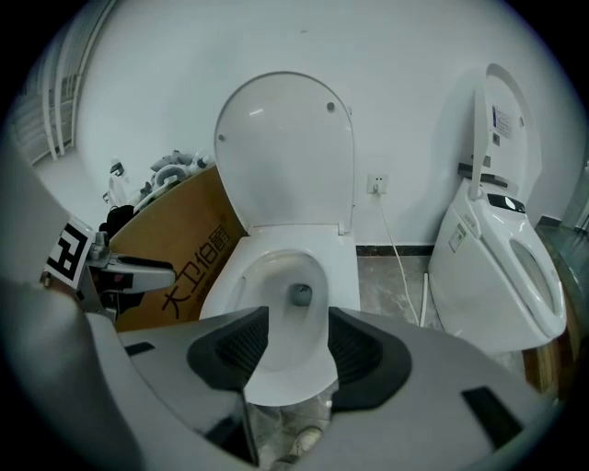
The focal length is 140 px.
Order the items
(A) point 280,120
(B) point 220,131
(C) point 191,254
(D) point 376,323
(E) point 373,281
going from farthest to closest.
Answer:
(E) point 373,281 → (C) point 191,254 → (B) point 220,131 → (A) point 280,120 → (D) point 376,323

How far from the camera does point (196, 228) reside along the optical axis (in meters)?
0.39

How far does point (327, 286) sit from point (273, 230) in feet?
0.76

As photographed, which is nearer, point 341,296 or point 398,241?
point 341,296

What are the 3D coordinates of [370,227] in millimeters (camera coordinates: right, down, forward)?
(372, -53, 646)

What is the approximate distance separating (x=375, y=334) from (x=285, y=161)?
13.67 inches

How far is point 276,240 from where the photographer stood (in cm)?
40.0

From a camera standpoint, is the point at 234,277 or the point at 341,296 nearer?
the point at 341,296

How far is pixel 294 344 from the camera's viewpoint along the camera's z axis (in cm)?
35.3

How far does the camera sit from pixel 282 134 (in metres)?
0.27

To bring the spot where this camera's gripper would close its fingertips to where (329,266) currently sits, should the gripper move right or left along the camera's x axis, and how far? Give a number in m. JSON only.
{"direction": "right", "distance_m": 0.084}

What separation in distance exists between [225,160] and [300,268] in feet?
1.33

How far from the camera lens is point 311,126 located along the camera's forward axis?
0.809 ft

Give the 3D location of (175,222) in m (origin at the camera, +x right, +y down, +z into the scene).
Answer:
(-0.335, -0.045, 0.314)

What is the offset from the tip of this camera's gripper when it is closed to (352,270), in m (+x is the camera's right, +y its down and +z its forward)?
(0.130, 0.018, 0.181)

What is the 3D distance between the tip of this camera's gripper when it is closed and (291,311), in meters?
0.41

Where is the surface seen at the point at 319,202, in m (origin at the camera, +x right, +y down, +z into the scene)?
(0.062, -0.092, 0.353)

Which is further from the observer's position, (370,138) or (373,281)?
(373,281)

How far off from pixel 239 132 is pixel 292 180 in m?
0.18

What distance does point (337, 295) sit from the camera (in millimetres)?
262

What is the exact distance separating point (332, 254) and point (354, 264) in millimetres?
59

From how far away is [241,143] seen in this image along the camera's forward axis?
297 millimetres

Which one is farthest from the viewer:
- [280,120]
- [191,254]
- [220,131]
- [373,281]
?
[373,281]

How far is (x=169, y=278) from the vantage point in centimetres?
14.8

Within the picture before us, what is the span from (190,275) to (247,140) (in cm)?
41.2

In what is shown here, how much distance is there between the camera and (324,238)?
365 millimetres

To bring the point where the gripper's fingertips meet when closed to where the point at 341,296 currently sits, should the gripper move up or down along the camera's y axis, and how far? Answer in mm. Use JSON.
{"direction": "down", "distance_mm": 63}
